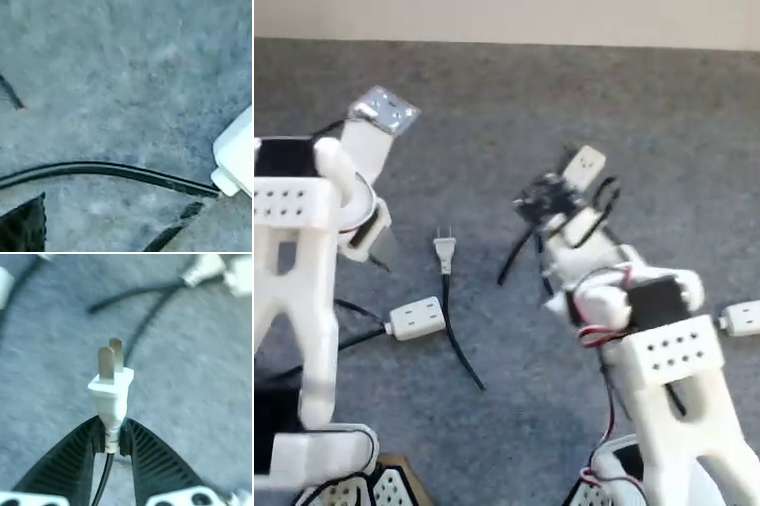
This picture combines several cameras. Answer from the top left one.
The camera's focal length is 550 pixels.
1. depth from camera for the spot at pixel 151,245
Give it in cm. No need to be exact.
24 cm from the camera.
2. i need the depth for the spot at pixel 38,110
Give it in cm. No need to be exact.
It's 24 cm away.
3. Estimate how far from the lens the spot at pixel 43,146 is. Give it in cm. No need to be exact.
Its depth is about 24 cm.
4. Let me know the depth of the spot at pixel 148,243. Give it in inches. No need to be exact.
10 in.
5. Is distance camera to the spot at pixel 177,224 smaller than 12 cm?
No
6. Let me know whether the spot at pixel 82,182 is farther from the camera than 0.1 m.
Yes
